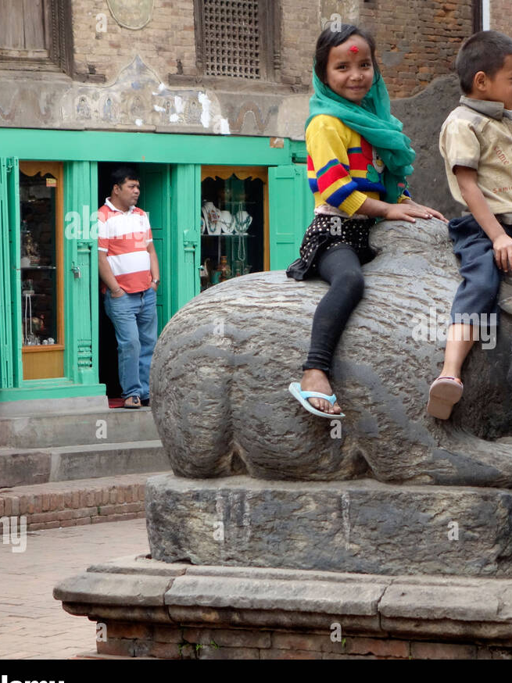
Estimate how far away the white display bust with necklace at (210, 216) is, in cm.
1487.5
